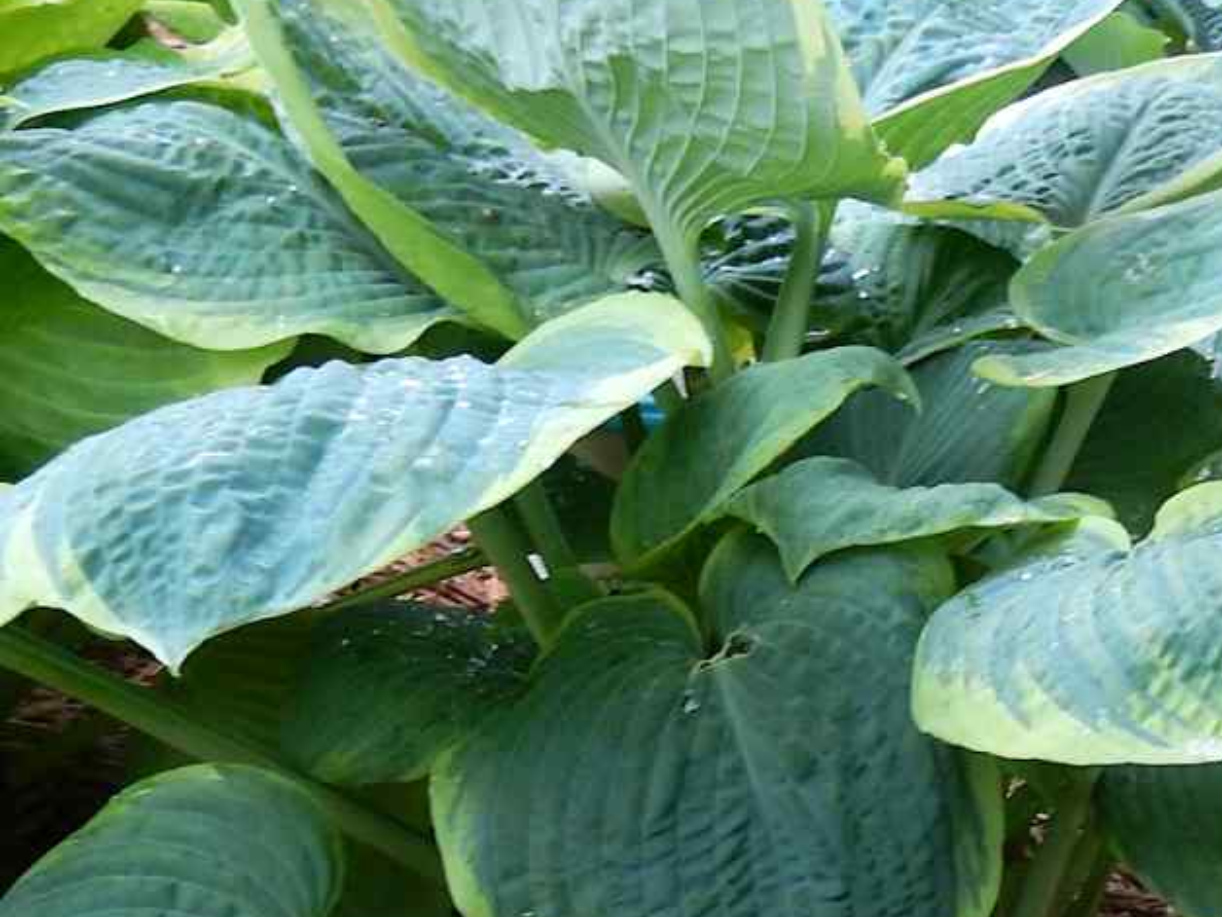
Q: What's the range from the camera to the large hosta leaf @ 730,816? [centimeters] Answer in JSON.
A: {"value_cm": 102.5}
